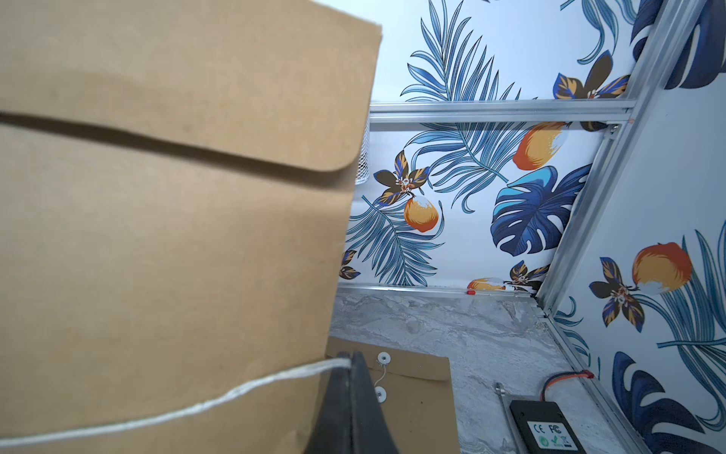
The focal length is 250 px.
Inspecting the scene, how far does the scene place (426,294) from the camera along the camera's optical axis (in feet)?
2.084

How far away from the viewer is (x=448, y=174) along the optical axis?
0.527 meters

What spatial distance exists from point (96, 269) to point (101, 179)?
0.074 ft

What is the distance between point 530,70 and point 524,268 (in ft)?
1.364

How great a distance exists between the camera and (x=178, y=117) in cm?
6.4

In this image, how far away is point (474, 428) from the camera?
39.2cm

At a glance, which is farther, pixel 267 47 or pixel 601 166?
pixel 601 166

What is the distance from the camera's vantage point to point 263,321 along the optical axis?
7.8cm

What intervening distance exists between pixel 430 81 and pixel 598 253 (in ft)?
1.405

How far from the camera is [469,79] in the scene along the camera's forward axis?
0.436 metres

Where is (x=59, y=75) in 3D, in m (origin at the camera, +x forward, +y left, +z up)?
(0.062, 0.071, 0.033)

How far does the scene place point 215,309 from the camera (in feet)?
0.248

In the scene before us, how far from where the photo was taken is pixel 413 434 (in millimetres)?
386

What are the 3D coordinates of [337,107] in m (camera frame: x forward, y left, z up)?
(0.070, 0.004, 0.029)

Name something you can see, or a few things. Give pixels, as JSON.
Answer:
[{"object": "thin white string", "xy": [197, 406]}]

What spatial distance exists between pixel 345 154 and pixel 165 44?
0.169 ft

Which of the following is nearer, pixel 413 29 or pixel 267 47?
pixel 267 47
